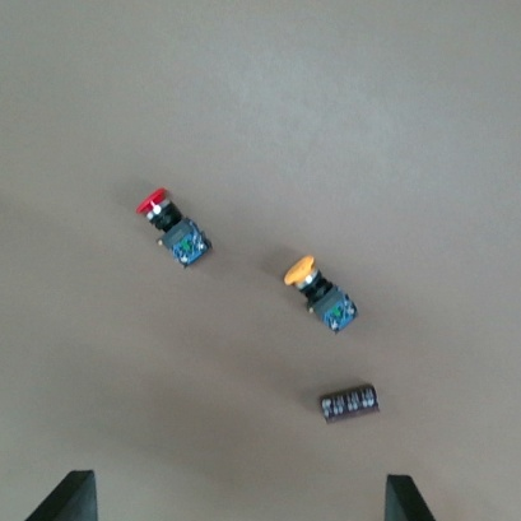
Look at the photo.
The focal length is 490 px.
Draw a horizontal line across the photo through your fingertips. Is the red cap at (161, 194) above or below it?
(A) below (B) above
B
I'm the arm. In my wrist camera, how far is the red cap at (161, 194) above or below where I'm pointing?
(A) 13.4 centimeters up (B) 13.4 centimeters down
A
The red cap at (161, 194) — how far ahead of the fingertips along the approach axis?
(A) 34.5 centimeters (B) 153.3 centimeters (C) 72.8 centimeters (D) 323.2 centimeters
A
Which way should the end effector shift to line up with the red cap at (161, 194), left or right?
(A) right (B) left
B
